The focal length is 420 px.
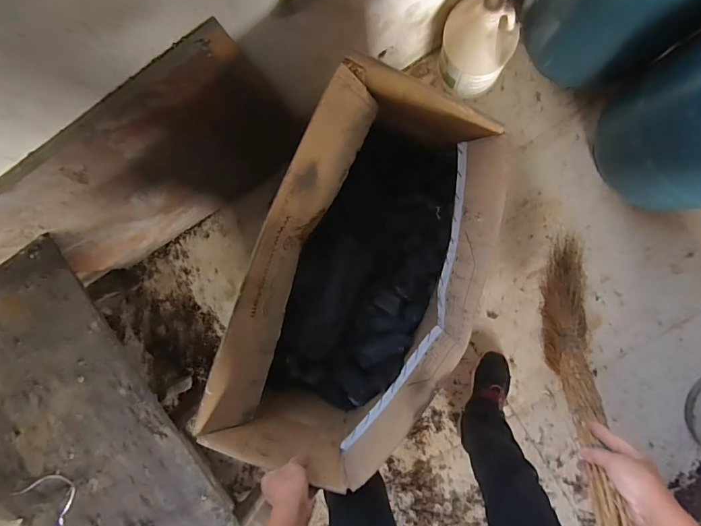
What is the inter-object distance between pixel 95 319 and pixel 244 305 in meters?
0.28

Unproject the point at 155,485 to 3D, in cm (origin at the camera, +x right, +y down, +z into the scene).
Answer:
(-33.2, 38.1, 71.3)

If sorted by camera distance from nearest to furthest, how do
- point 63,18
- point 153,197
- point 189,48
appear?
point 63,18 < point 189,48 < point 153,197

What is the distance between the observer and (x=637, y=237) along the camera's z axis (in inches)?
39.35

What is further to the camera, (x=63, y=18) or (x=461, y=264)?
(x=461, y=264)

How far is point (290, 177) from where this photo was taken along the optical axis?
22.00 inches

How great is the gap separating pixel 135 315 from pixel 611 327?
1.18m

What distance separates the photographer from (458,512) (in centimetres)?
106.5

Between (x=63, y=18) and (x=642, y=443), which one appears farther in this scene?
(x=642, y=443)

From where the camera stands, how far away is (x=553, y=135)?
3.264 ft

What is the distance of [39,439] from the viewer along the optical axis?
695 millimetres

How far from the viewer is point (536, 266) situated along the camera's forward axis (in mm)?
1028

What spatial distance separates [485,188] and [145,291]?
0.86m

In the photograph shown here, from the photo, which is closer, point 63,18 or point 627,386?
point 63,18

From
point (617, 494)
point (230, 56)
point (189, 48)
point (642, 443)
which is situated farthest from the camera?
point (642, 443)

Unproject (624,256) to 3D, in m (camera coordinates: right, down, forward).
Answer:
(0.658, -0.013, 1.010)

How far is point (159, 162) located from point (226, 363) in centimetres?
35.5

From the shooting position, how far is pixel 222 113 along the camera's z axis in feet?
2.53

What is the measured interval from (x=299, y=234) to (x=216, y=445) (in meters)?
0.33

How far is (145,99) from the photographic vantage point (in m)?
0.54

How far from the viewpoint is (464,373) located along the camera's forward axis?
1.06 meters

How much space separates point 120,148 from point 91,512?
605mm

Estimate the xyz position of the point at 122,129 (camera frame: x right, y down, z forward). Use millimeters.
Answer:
(-294, -170, 562)
